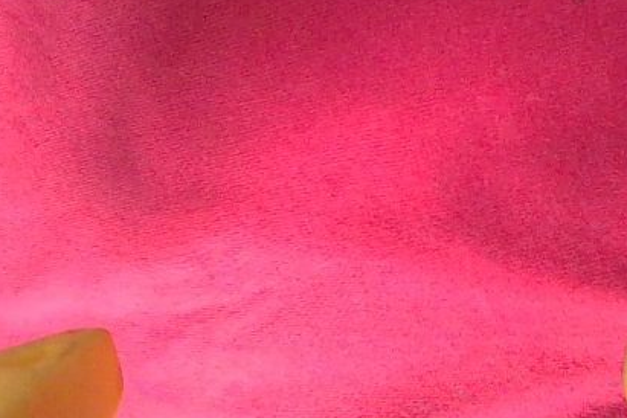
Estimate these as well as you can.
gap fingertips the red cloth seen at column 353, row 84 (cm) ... 4.2
